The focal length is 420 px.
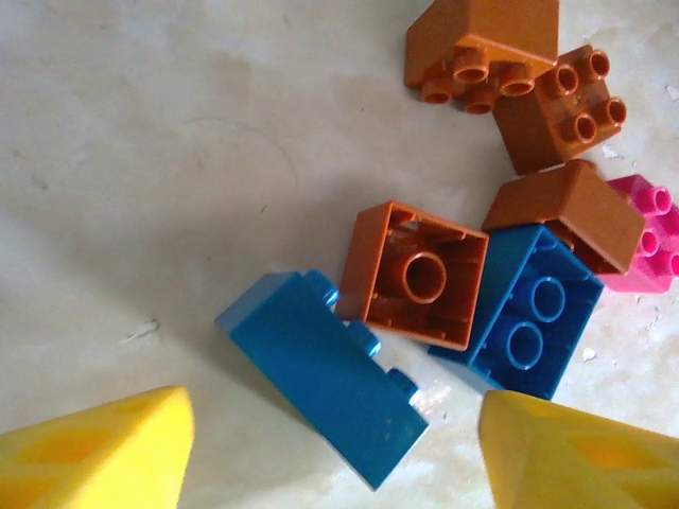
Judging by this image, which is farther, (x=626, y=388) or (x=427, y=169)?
(x=626, y=388)

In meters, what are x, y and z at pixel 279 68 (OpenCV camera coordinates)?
(-0.015, -0.054, 0.119)

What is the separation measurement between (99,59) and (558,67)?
0.13 metres

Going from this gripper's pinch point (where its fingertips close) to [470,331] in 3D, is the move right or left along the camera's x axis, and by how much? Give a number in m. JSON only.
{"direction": "right", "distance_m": 0.035}

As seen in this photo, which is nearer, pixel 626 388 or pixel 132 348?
pixel 132 348

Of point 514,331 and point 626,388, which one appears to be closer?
point 514,331

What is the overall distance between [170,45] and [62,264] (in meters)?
0.06

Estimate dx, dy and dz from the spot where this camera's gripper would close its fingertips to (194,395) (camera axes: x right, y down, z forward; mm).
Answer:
(-36, 1, 14)

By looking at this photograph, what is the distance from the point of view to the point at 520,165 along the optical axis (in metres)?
0.14

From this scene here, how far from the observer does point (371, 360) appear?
90mm

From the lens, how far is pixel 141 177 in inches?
4.14

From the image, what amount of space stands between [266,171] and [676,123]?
184mm

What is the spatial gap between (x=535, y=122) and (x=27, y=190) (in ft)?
0.47

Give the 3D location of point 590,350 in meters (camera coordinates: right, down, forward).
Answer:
(0.098, 0.035, 0.157)

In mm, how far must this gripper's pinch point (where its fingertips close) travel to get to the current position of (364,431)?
8

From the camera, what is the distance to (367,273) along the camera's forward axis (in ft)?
0.35

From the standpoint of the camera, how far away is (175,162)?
108 millimetres

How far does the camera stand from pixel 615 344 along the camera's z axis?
162 mm

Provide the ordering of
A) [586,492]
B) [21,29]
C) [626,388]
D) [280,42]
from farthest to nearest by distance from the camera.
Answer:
1. [626,388]
2. [280,42]
3. [21,29]
4. [586,492]

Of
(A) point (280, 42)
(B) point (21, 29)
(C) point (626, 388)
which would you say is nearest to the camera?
(B) point (21, 29)

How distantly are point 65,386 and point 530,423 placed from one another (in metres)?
0.10

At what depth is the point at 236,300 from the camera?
0.11 m

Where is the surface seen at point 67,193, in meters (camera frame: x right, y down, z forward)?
(-0.064, -0.015, 0.099)

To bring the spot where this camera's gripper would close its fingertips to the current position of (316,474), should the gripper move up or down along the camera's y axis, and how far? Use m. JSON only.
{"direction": "down", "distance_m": 0.027}

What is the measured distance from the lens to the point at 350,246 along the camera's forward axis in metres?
0.12

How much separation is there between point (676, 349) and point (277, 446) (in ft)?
0.56

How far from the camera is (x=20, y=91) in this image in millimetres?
97
